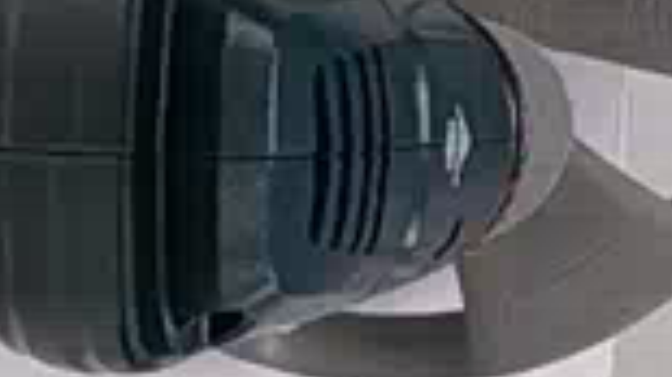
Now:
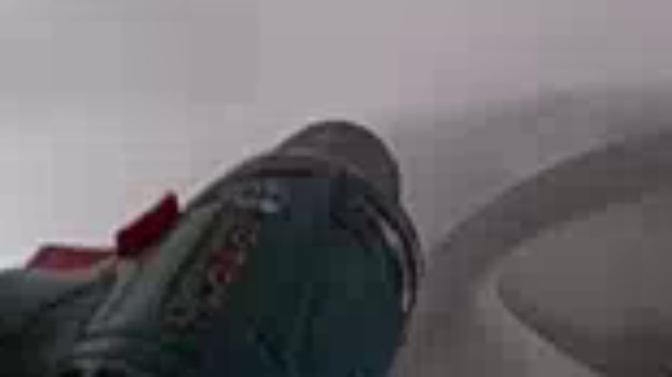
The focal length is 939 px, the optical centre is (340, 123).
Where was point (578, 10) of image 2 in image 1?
out of view
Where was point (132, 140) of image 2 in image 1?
out of view
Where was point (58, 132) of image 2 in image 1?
out of view
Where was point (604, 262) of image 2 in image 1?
out of view
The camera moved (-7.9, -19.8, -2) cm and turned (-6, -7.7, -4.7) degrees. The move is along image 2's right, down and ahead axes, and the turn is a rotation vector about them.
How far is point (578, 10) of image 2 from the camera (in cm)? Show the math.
Same point in image 1: out of view, so can't triangulate
Depth ≈ 30.3 cm
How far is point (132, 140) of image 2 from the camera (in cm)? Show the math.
Same point in image 1: out of view, so can't triangulate
Depth ≈ 33.6 cm
